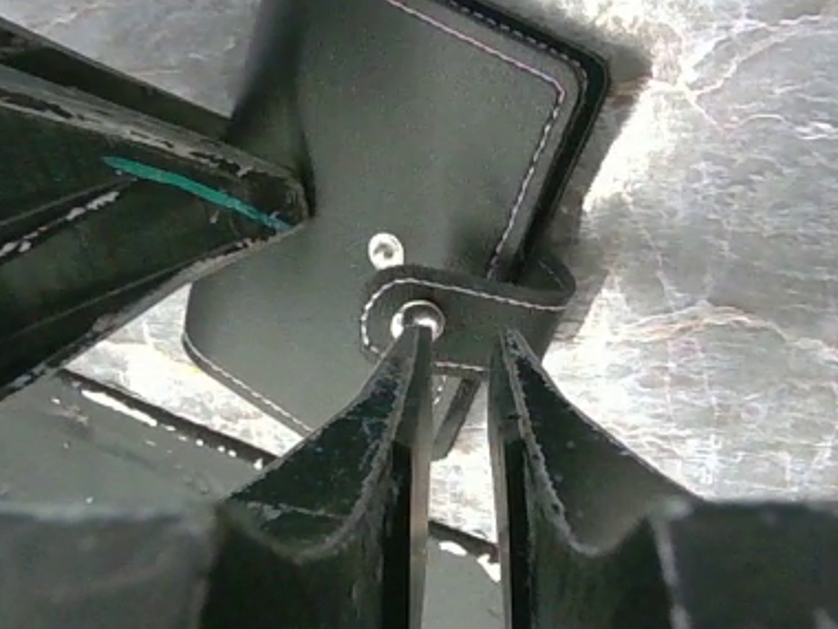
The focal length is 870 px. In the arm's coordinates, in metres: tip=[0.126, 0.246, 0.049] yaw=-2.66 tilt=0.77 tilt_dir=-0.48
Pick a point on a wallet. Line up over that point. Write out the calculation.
Wallet: at (433, 118)
Going straight down, the gripper lands at: (506, 316)
Gap right in the image ≈ -0.018 m
Gap up in the image ≈ 0.035 m
Image right, in the arm's axes = (cos(yaw), sin(yaw)) = (cos(-2.66), sin(-2.66)) = (-0.886, -0.463)
Image up, in the arm's axes = (-sin(yaw), cos(yaw)) = (0.463, -0.886)
Move = gap right × image right + gap up × image up = -0.018 × (-0.886, -0.463) + 0.035 × (0.463, -0.886) = (0.032, -0.023) m
Target = tip + move = (0.126, 0.246) + (0.032, -0.023) = (0.158, 0.223) m
Distance to move = √(0.032² + (-0.023)²) = 0.039 m
Lined up to begin with (within 0.02 m)? 0.039 ≥ 0.02, so no
